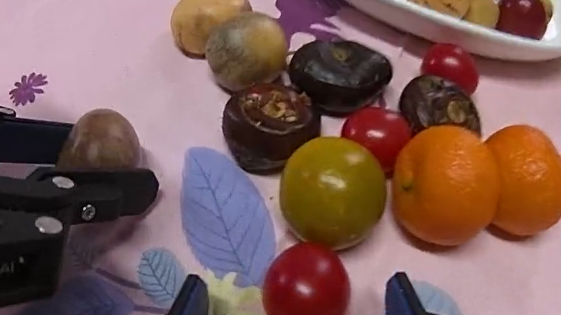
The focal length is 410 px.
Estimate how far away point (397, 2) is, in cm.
20.0
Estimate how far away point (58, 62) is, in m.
0.207
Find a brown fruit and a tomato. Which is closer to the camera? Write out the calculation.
Brown fruit: at (199, 10), depth ≈ 19.6 cm
Tomato: at (305, 284), depth ≈ 12.0 cm
Comparison: 12.0 < 19.6
Closer: tomato
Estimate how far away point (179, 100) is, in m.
0.195
